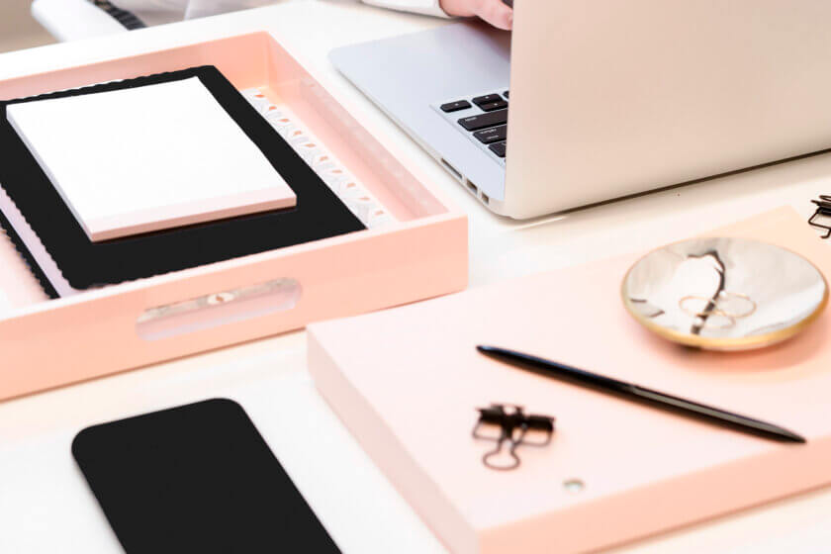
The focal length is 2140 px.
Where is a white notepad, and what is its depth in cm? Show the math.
Location: (146, 158)
Endpoints: (15, 130), (293, 192)
Size in the image = √((293 - 15)² + (192 - 130)²) = 285 px
True size ≈ 13.1 cm
Distance from the camera = focal length · true size / size in the image = 2140 · 13.1 / 285 = 98.4 cm
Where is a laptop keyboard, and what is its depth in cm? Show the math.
Location: (483, 120)
Endpoints: (461, 99), (506, 139)
Size in the image = √((506 - 461)² + (139 - 99)²) = 60 px
True size ≈ 3.0 cm
Distance from the camera = focal length · true size / size in the image = 2140 · 3.0 / 60 = 107.0 cm
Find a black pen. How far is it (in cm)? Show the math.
Location: (641, 395)
Endpoints: (480, 349), (802, 440)
Size in the image = √((802 - 480)² + (440 - 349)²) = 335 px
True size ≈ 13.3 cm
Distance from the camera = focal length · true size / size in the image = 2140 · 13.3 / 335 = 85.0 cm
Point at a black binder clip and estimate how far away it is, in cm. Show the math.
Location: (509, 433)
Endpoints: (472, 436), (554, 422)
Size in the image = √((554 - 472)² + (436 - 422)²) = 83 px
True size ≈ 3.3 cm
Distance from the camera = focal length · true size / size in the image = 2140 · 3.3 / 83 = 85.1 cm
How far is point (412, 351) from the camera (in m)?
0.88
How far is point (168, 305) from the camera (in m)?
0.91
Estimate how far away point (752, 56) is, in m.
1.01
